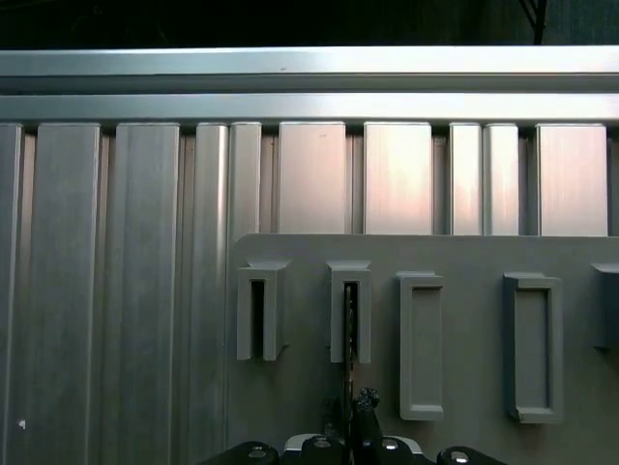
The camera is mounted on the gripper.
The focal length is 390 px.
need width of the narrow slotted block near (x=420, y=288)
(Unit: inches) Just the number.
0.7
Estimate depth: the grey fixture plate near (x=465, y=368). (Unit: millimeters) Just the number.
167
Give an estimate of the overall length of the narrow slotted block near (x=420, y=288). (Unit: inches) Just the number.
2.4
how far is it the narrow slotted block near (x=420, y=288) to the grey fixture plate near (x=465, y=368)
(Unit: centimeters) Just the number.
4.3
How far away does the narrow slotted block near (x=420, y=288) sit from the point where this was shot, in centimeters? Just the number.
15.9
